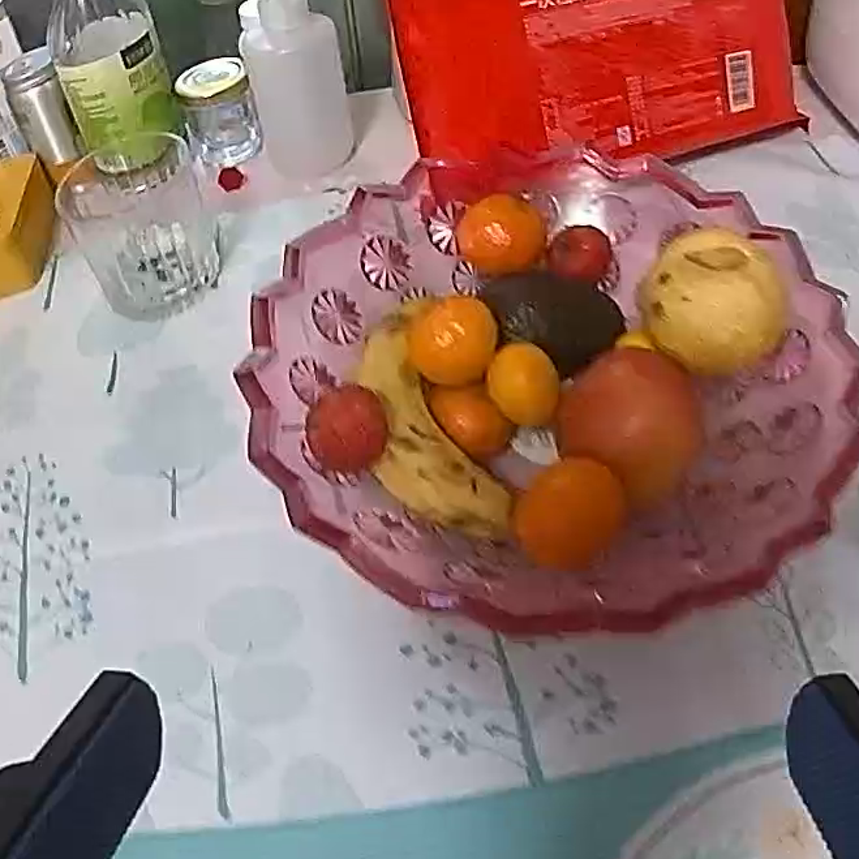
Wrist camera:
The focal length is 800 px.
If this image were mirrored top-to-bottom, would the yellow pear seen at x=716, y=303 then be to the left or right of the dark avocado seen at x=550, y=321?
A. right
B. left
A
If I add a logo on one half, which half keeps it off the yellow pear seen at x=716, y=303, left or right?
A. left
B. right
A
If you reflected this image in a mirror held along its side edge, would the reflection show the spotted banana seen at x=422, y=451 to the left or right of the red apple seen at x=627, y=419?
A. left
B. right
B
If the red apple seen at x=627, y=419 were pushed directly away from the spotted banana seen at x=422, y=451, would it move to the left or right in the image?
A. left
B. right
B
If this picture were rotated 90 degrees counterclockwise, which of the spotted banana seen at x=422, y=451 or the dark avocado seen at x=550, y=321 would be further left?
A. the spotted banana
B. the dark avocado
B
